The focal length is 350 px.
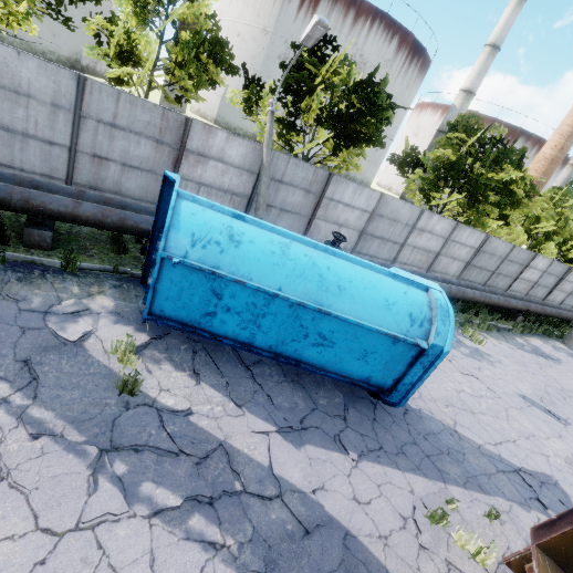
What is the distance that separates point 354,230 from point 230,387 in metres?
11.4

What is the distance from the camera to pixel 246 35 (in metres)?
77.7

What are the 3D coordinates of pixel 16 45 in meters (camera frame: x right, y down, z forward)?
(-42.06, -37.16, 54.73)

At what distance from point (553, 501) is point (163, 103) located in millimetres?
71325

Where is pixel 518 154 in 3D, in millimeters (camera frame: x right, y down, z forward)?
(12280, -6975, 20243)

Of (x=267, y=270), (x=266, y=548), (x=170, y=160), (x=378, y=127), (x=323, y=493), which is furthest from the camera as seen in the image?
(x=378, y=127)

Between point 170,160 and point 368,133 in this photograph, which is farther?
point 368,133

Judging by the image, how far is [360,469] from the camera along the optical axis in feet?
19.9

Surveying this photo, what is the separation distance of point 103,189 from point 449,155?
16.3m

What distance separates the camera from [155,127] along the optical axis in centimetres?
1054

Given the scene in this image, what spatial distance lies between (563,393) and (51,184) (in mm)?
18280

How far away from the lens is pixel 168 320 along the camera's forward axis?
21.3ft

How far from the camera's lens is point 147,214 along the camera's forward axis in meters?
9.76

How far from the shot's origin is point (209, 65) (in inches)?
586

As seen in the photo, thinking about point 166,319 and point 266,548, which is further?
point 166,319

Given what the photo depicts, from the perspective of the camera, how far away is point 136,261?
950 centimetres

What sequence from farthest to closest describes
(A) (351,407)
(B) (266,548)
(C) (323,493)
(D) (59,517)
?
(A) (351,407) > (C) (323,493) > (B) (266,548) > (D) (59,517)

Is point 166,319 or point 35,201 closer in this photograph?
point 166,319

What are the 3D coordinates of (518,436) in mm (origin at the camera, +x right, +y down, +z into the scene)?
(6014, 3937, 9412)

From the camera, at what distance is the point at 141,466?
4.45 metres

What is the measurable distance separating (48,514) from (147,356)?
3.06m

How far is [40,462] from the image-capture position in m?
3.94

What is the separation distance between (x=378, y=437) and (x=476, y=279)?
1874 cm
